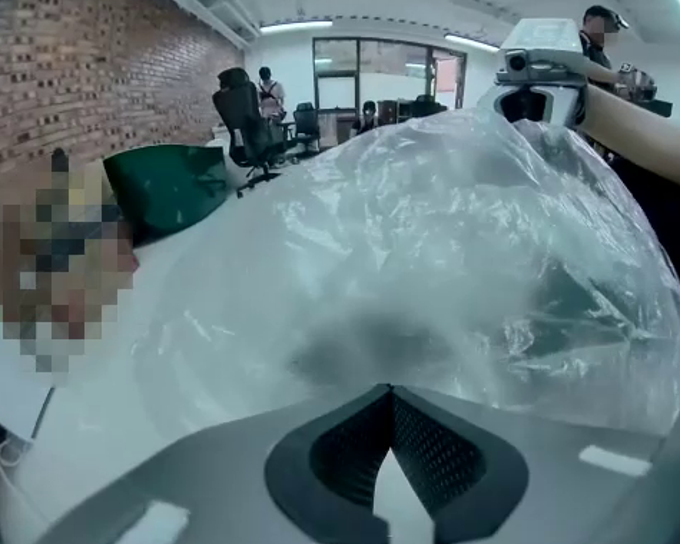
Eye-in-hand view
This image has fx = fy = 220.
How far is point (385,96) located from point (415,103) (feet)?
3.9 ft
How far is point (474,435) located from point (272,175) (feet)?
8.2 ft
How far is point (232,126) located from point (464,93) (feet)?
17.0 ft
